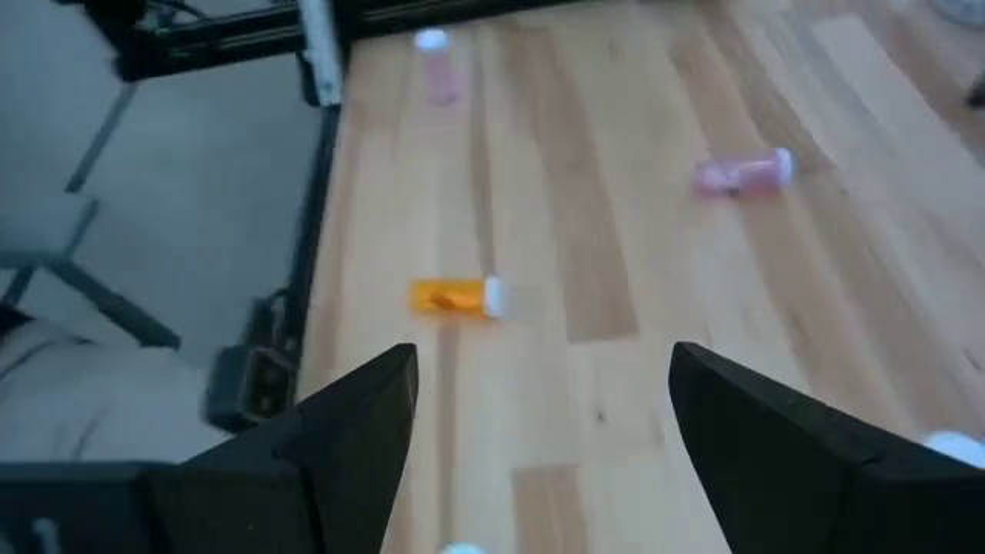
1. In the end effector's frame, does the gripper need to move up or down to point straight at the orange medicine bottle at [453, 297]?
down
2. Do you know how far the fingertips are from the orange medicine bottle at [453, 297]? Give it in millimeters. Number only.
243
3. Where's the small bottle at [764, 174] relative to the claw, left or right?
right
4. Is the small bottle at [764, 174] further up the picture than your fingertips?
yes
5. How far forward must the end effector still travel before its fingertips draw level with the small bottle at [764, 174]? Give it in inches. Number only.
10.8
